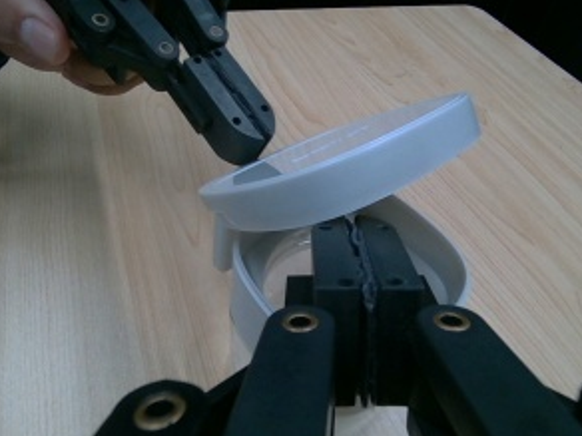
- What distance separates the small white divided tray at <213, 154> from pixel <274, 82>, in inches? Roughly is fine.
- not found
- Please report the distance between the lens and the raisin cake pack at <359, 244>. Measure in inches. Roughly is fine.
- not found
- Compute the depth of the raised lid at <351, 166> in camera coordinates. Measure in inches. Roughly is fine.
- approx. 4 inches
